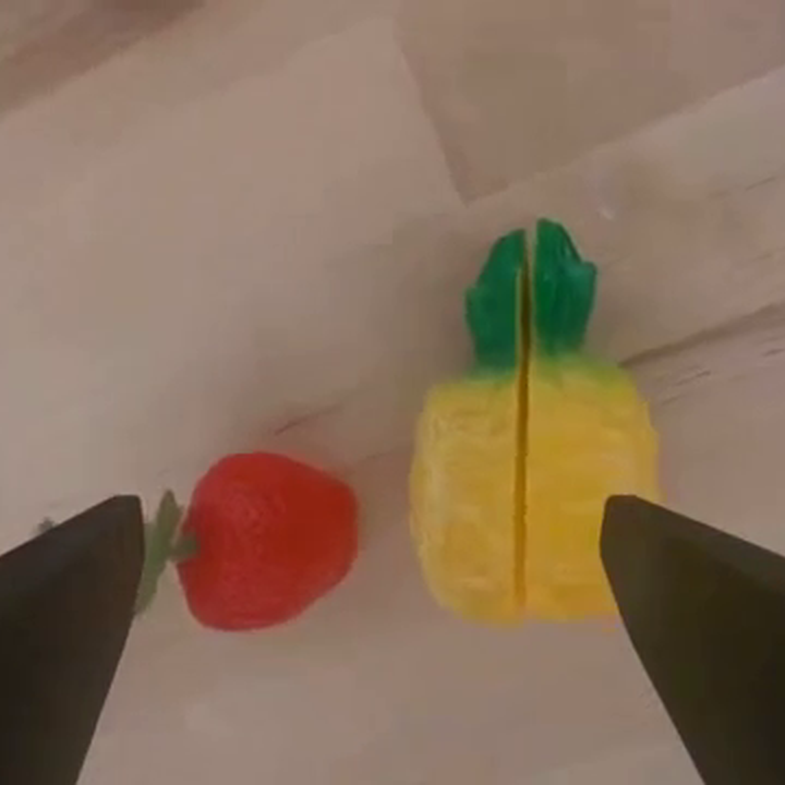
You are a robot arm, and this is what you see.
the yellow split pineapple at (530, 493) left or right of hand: Right.
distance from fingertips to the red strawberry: 4.6 centimetres.
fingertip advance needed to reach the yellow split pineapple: 1.5 centimetres.
